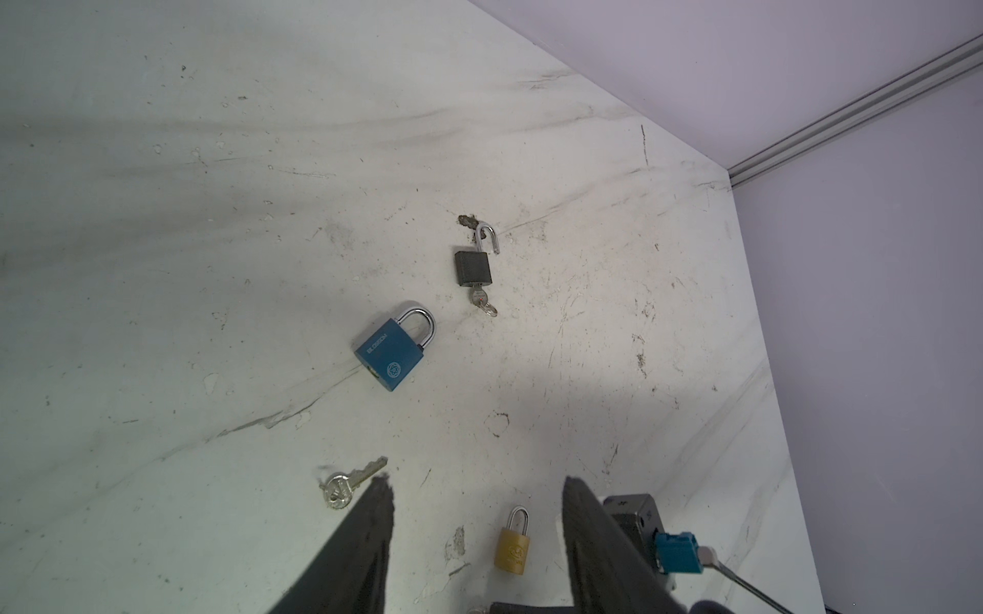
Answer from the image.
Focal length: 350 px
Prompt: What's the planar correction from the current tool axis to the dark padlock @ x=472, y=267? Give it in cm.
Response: left by 0.5 cm, down by 2.4 cm

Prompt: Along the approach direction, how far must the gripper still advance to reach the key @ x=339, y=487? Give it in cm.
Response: 9.0 cm

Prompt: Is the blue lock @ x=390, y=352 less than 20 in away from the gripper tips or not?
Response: yes

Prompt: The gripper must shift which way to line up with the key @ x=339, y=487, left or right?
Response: left

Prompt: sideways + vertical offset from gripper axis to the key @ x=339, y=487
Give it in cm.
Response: left by 9.1 cm, down by 11.3 cm

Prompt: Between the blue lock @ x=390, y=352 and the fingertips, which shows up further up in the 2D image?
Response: the blue lock @ x=390, y=352

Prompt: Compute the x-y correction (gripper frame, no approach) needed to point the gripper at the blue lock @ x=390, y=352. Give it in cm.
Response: left by 6.4 cm, down by 5.4 cm

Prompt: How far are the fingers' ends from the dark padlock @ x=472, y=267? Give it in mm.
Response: 229 mm

